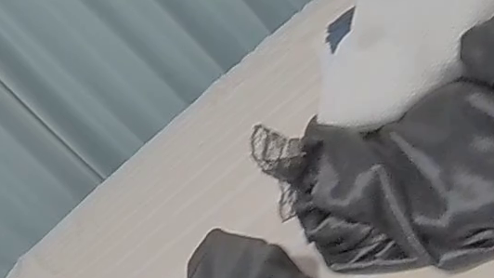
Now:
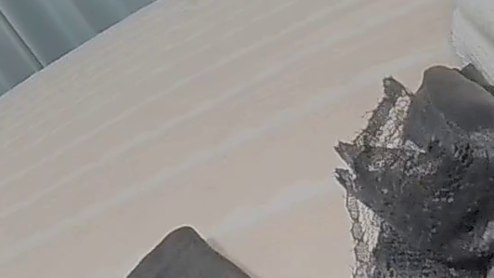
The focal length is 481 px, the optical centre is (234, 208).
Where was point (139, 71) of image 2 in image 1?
[183, 162]
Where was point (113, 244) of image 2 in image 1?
[182, 259]
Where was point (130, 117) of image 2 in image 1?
[181, 192]
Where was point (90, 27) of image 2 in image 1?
[139, 139]
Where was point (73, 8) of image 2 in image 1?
[123, 127]
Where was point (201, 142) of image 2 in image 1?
[226, 192]
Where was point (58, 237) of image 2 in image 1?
[147, 270]
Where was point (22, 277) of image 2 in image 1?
out of view
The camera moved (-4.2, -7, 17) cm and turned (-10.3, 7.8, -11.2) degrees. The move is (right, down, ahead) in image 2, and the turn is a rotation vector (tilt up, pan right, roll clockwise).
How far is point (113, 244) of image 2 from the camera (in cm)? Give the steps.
Same point in image 1: (182, 259)
Lens distortion: small
With the camera's turn undone = (182, 259) rotated by (10.3, -7.8, 11.2) degrees = (114, 155)
Disparity in y = 155 − 244 = -89 px
Pixels from centre = 155 − 208 = -53 px
Depth = (focal length × move down − pixels from centre × move ahead) ÷ disparity = (481 × (-7) − (-53) × 17) ÷ (-89) = (-3367 − (-901)) ÷ (-89) = -2466 ÷ (-89) = 27.7 cm
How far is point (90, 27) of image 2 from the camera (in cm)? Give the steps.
Same point in image 1: (139, 139)
Lens distortion: too large to triangulate
Estimated depth ≈ 134.3 cm
